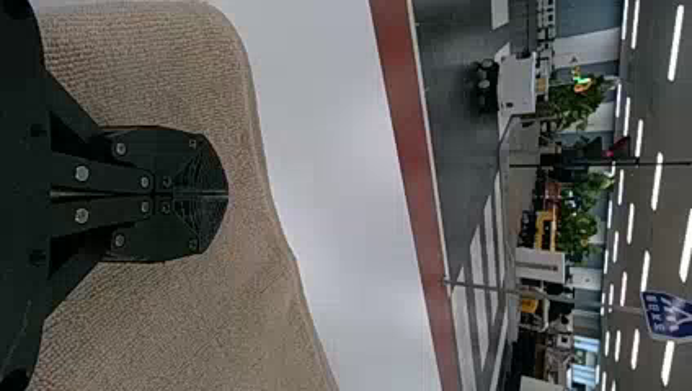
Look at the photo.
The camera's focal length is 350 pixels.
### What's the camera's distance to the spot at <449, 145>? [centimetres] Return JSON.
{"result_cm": 368.6}

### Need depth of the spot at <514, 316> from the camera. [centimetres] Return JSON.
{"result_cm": 792.8}

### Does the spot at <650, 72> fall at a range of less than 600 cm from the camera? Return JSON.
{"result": false}

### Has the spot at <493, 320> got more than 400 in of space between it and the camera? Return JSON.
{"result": false}

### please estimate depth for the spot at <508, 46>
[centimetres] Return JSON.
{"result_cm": 727.5}

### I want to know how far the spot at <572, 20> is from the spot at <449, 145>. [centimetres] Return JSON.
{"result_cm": 1247.2}

